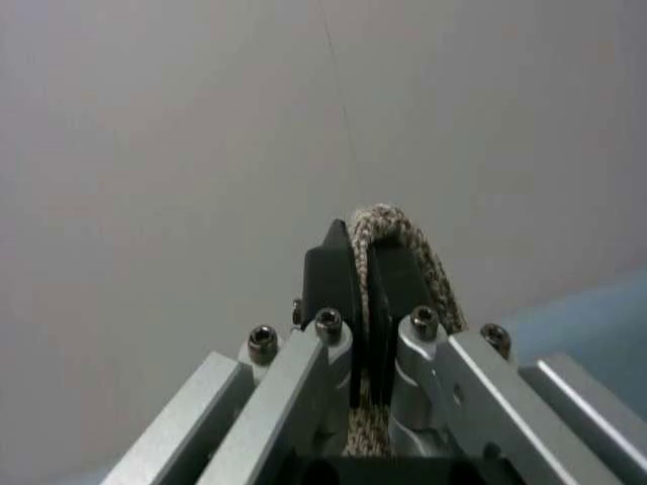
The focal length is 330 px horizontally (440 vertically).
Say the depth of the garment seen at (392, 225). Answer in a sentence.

As far as I can tell, the garment seen at (392, 225) is 128 mm from the camera.

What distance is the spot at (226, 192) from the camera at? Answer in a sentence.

The scene depth at the spot at (226, 192) is 707 mm.

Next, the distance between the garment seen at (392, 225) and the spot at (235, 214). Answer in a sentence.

From the garment seen at (392, 225) to the spot at (235, 214) it is 620 mm.

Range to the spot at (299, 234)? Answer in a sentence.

The camera sees the spot at (299, 234) at a depth of 706 mm.

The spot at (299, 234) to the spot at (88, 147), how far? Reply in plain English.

Straight-line distance, the spot at (299, 234) to the spot at (88, 147): 479 mm.

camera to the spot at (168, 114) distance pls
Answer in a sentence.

In this image, the depth of the spot at (168, 114) is roughly 698 mm.

